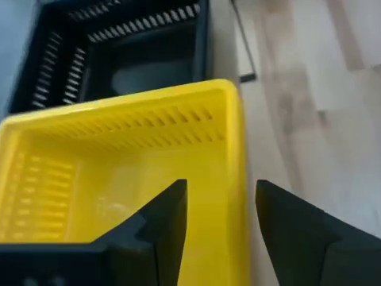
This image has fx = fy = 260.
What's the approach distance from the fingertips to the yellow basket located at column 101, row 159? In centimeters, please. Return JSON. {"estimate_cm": 9.7}
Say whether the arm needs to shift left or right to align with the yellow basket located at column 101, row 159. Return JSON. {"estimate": "left"}
